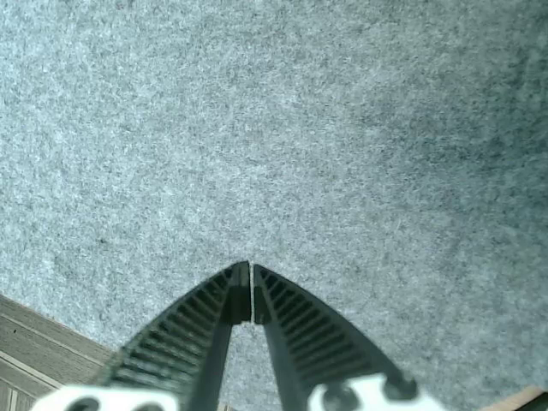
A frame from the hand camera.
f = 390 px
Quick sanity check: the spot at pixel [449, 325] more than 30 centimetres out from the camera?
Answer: nope
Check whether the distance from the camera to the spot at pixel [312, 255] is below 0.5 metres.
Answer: yep
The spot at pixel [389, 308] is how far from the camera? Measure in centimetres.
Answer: roughly 21.8 centimetres
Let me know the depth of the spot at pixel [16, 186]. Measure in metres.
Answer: roughly 0.293 metres
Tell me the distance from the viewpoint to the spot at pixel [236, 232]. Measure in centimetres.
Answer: roughly 24.1 centimetres
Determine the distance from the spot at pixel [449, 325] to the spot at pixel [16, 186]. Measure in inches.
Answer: roughly 12.3 inches
